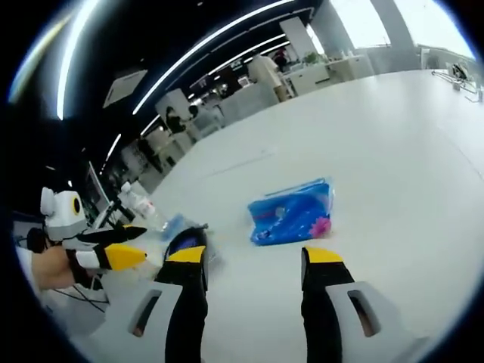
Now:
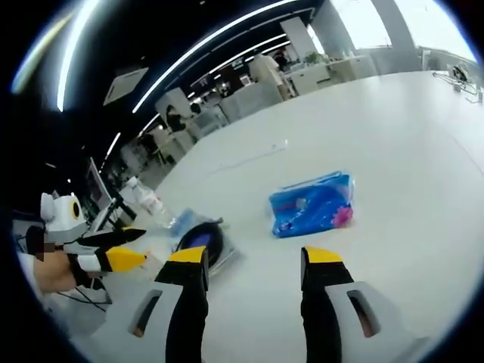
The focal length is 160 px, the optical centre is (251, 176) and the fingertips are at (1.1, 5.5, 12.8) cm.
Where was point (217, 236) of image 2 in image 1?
[201, 241]
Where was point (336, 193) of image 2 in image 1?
[316, 202]
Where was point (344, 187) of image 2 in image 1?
[324, 197]
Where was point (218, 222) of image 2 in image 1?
[203, 228]
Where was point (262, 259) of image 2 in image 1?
[241, 266]
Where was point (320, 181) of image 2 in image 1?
[301, 189]
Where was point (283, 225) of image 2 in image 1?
[262, 233]
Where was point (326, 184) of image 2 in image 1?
[306, 192]
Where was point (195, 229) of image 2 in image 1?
[183, 233]
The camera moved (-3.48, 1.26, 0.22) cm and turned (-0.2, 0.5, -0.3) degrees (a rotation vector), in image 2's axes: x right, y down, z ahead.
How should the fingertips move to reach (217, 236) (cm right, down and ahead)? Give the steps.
Same point in image 1: (201, 241)
Lens distortion: too large to triangulate
Estimated depth ≈ 26.3 cm
Right of the camera ≈ -5.9 cm
Down from the camera ≈ 10.5 cm
Offset = (right, down, depth) − fingertips = (-5.9, 10.5, 26.3) − (1.1, 5.5, 12.8) = (-7.0, 5.0, 13.5) cm
Between the fingers? no
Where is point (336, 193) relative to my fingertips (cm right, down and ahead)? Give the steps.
Same point in image 1: (316, 202)
Lens distortion: too large to triangulate
Estimated depth ≈ 21.3 cm
Right of the camera ≈ 12.7 cm
Down from the camera ≈ 2.5 cm
Offset = (right, down, depth) − fingertips = (12.7, 2.5, 21.3) − (1.1, 5.5, 12.8) = (11.6, -3.0, 8.5) cm
Between the fingers? no
